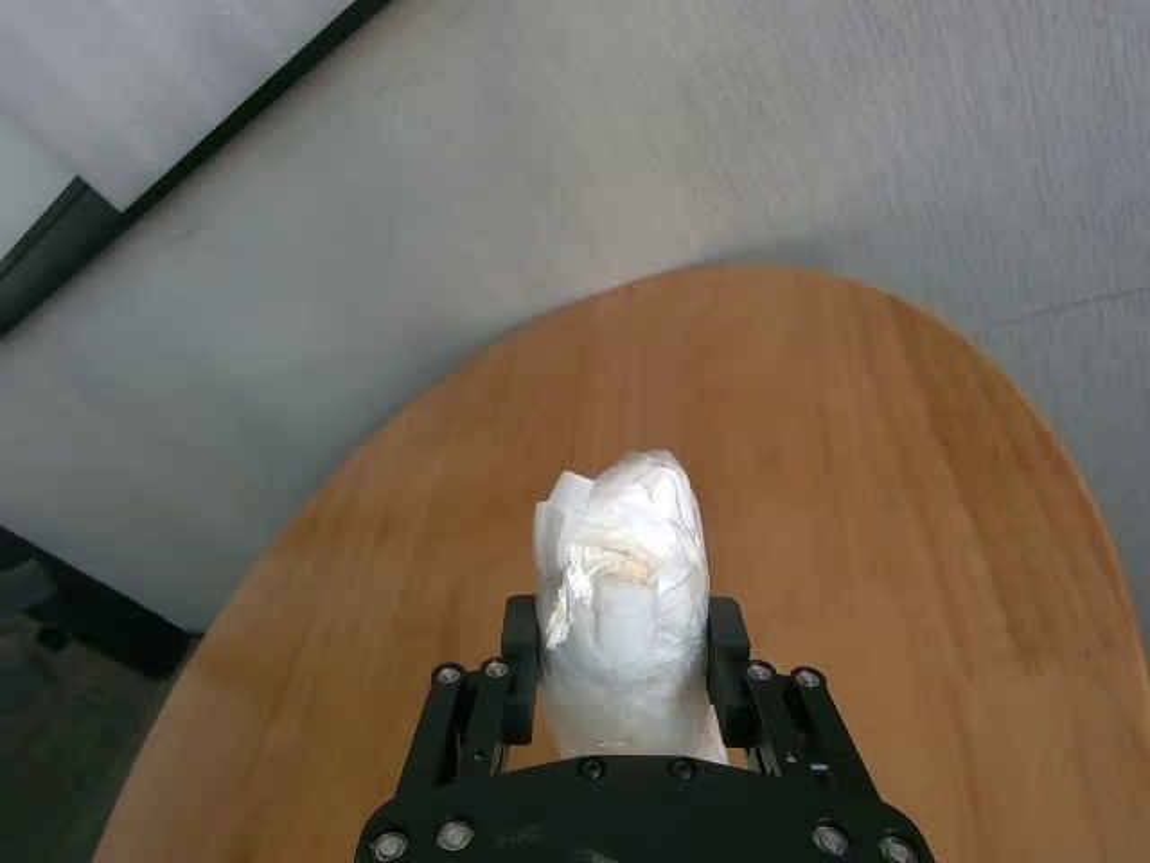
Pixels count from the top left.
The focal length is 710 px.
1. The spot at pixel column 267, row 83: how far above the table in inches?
9.9
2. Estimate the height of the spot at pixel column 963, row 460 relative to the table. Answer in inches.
0.0
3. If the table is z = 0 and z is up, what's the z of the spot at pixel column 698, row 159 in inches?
2.7
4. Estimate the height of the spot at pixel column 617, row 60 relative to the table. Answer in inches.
5.6
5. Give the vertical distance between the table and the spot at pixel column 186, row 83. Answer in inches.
11.1
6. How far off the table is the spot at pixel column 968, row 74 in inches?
2.0
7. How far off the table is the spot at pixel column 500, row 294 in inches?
1.2
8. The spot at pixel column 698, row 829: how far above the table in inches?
5.8
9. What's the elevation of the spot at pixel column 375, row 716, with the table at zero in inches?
0.0
